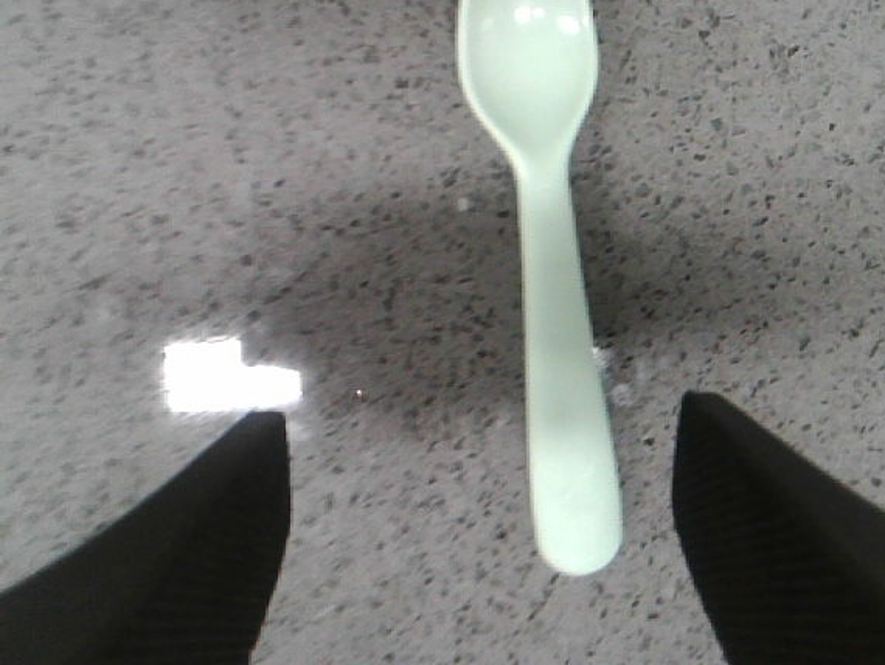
**Question:** State whether the spoon at [547, 229] appears left or right of the gripper. Answer in a sentence.
**Answer:** For the spoon at [547, 229], it's right.

**Question:** how far till the fingertips are even with the spoon at [547, 229]
Answer in a sentence.
**Answer:** It's 0.071m.

**Question:** In the camera's picture, would you move the gripper up or down to point at the spoon at [547, 229]? Tell me briefly.
**Answer:** Up, in the camera frame.

